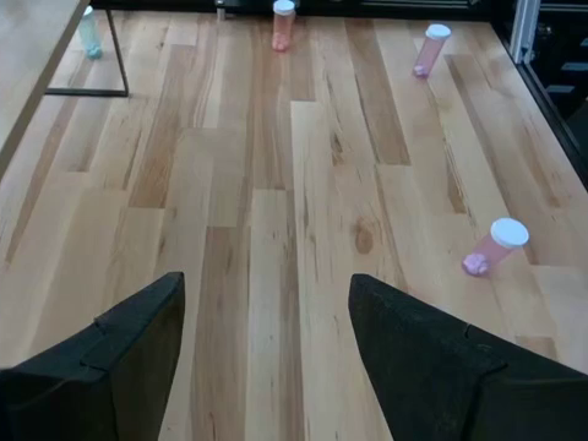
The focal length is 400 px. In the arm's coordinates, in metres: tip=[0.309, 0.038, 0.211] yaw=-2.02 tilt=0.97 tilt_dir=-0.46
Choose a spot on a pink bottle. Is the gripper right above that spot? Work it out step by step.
Pink bottle: at (507, 238)
Going straight down, the gripper lands at: (254, 427)
Error right in the picture: about 0.204 m
Error up in the picture: about 0.125 m
Picture right, in the arm's axes = (cos(yaw), sin(yaw)) = (cos(-2.02), sin(-2.02)) = (-0.434, -0.901)
Picture up, in the arm's axes = (-sin(yaw), cos(yaw)) = (0.901, -0.434)
Move = error right * picture right + error up * picture up = 0.204 * (-0.434, -0.901) + 0.125 * (0.901, -0.434) = (0.024, -0.238) m
Target = tip + move = (0.309, 0.038) + (0.024, -0.238) = (0.333, -0.200) m
Length of the move = sqrt(0.024^2 + (-0.238)^2) = 0.239 m
Lined up (within 0.02 m)? 0.239 >= 0.02, so no
